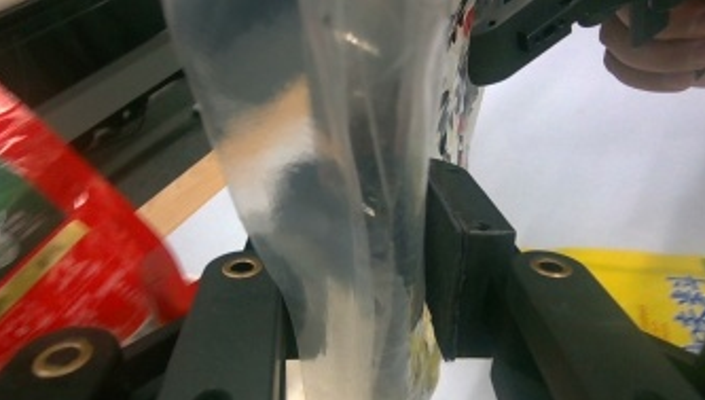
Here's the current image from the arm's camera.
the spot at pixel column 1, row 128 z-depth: 19 cm
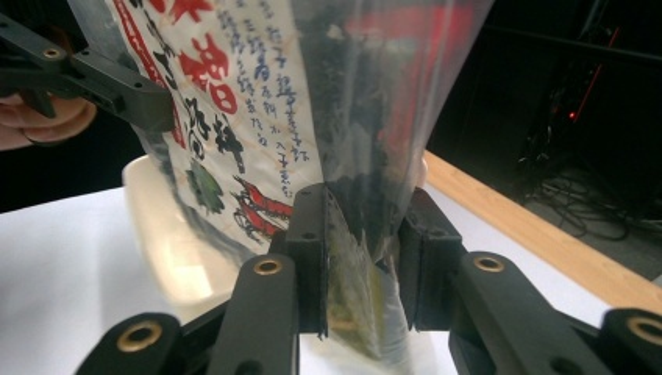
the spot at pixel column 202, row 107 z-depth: 12 cm
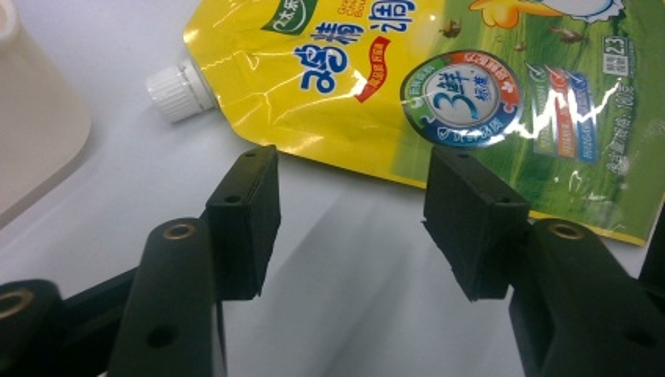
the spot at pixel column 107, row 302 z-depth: 6 cm
